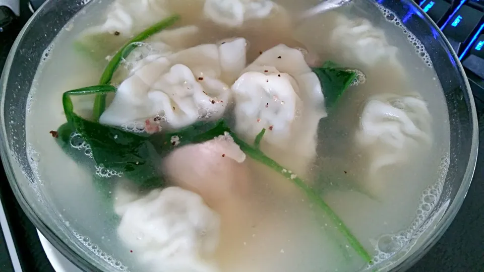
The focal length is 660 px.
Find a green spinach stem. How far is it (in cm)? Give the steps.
Position in the image: (306, 190)
Opposite edges: (231, 132), (370, 256)
Apparent size = √((370 - 231)² + (256 - 132)²) = 186 px
True size ≈ 7.5 cm
Depth = focal length × true size / apparent size = 660 × 7.5 / 186 = 26.6 cm
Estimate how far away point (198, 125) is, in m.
0.27
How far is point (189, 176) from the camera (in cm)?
26.0
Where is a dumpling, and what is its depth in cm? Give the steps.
Position in the image: (178, 86)
Opposite edges: (99, 119), (244, 59)
Apparent size = √((244 - 99)² + (119 - 59)²) = 157 px
True size ≈ 6.6 cm
Depth = focal length × true size / apparent size = 660 × 6.6 / 157 = 27.7 cm
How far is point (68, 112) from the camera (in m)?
0.26
